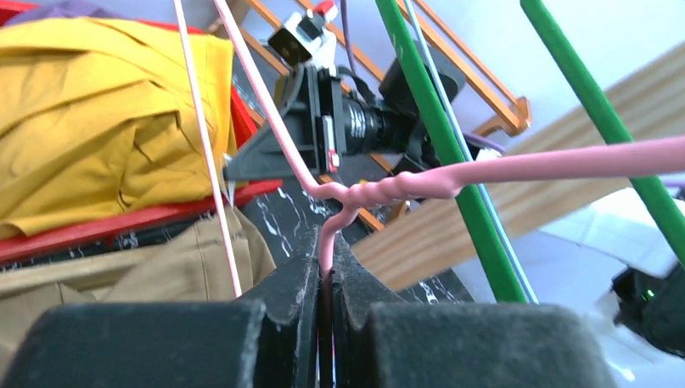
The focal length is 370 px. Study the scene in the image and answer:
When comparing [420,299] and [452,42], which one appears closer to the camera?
[452,42]

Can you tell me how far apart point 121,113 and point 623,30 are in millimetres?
694

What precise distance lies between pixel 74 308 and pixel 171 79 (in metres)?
0.466

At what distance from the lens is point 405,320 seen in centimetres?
3.3

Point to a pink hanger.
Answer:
[528,160]

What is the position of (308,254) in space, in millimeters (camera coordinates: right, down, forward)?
(-11, 19, 116)

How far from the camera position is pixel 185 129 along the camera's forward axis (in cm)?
40.2

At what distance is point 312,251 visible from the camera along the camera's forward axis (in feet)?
0.389

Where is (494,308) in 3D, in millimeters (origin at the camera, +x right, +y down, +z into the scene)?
(14, 11, 34)

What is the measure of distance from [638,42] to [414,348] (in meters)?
0.726

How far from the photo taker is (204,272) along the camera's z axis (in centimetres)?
29.6

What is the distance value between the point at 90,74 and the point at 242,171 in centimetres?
19.7

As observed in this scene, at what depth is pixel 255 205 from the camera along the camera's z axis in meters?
0.555

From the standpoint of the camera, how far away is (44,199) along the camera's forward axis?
307 millimetres

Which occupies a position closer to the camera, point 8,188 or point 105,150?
point 8,188

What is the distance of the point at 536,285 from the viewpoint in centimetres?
74.9

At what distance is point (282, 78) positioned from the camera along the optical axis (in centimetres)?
35.4

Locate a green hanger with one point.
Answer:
[436,125]

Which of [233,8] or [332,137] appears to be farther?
[233,8]
